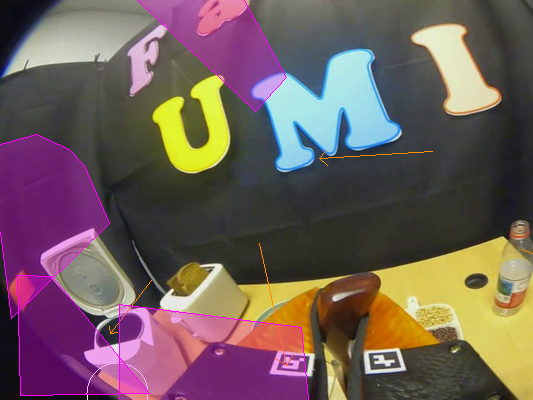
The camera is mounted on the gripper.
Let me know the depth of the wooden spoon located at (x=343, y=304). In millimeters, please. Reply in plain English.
The wooden spoon located at (x=343, y=304) sits about 93 mm away.
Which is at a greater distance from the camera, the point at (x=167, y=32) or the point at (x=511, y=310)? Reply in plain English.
Farther: the point at (x=167, y=32)
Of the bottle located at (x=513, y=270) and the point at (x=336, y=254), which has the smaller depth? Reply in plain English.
Closer: the bottle located at (x=513, y=270)
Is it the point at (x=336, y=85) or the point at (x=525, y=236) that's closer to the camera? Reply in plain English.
The point at (x=525, y=236) is closer.
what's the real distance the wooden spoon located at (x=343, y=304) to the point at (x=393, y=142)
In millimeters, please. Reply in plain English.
I get 562 mm.
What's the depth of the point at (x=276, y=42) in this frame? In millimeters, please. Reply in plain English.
That's 569 mm.
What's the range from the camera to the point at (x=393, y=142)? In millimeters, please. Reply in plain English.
That's 528 mm.
